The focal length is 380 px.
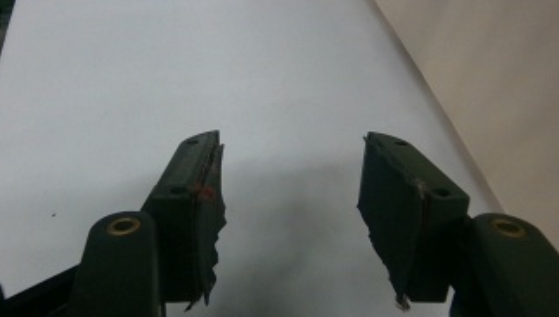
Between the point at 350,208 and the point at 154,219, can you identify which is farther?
the point at 350,208

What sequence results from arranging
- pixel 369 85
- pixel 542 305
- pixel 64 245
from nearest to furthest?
pixel 542 305 < pixel 64 245 < pixel 369 85

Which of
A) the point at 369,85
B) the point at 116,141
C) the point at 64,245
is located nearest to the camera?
the point at 64,245

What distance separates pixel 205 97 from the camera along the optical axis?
16.5 cm

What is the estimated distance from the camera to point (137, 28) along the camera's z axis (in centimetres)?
18.7

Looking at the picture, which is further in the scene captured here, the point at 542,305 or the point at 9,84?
the point at 9,84

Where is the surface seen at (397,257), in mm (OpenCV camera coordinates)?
(26, 22, 87)

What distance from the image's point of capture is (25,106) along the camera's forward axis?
6.27 inches

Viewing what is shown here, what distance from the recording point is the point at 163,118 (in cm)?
15.8

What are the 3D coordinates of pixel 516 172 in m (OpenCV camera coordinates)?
(0.080, 0.005, 0.131)

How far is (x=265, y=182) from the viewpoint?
145 mm

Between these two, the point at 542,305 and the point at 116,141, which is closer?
the point at 542,305

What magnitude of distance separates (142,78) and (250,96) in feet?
0.167

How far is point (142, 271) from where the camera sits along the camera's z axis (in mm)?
58

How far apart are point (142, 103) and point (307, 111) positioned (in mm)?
72

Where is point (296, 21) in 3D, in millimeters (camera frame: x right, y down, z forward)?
(9, -71, 193)

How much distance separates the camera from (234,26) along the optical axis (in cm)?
19.0

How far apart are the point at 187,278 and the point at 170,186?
19 mm

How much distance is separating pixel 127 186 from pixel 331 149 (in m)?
0.081

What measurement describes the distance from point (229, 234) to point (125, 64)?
99 millimetres

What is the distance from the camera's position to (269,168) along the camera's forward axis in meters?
0.148

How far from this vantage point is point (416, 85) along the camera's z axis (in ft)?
0.567

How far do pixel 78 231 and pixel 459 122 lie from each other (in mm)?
151
